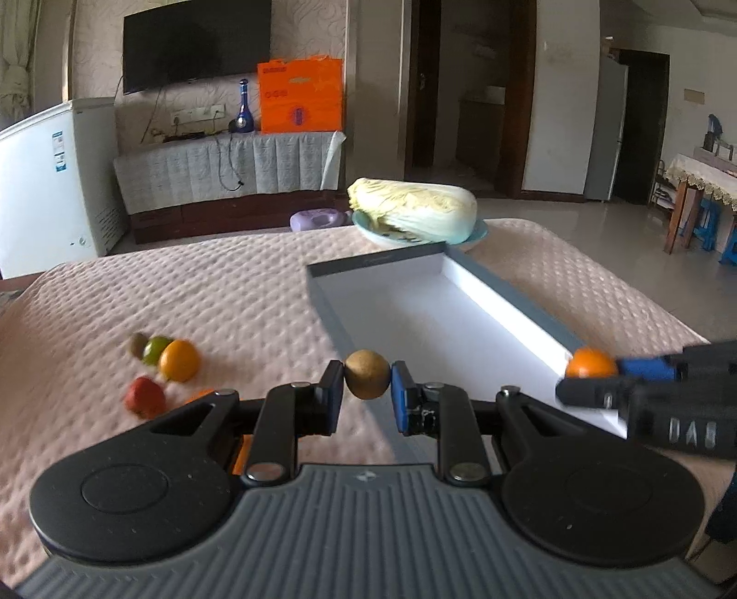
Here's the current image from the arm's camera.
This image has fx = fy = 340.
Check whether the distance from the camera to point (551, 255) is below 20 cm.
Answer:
no
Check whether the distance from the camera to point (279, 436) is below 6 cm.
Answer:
no
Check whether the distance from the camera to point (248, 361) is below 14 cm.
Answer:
no
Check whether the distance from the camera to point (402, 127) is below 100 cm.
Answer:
no
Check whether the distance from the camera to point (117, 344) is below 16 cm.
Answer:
no
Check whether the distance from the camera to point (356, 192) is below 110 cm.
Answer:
yes
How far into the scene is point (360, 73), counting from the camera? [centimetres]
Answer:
178.8 cm
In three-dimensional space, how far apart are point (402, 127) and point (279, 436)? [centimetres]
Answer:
223.6 cm
